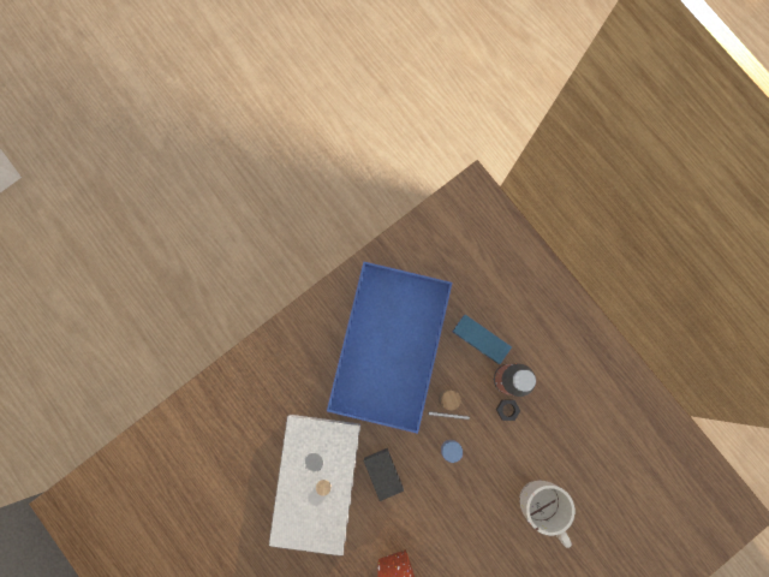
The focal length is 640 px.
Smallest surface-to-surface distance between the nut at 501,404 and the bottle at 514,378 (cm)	0.8
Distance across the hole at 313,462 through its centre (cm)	3.0
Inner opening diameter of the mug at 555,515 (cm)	6.2
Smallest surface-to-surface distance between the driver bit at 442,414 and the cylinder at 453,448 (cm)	3.4
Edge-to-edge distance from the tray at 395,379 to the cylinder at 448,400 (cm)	2.1
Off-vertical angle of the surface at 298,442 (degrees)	90
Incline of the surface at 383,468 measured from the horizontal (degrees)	0
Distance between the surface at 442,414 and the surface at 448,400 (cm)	5.7
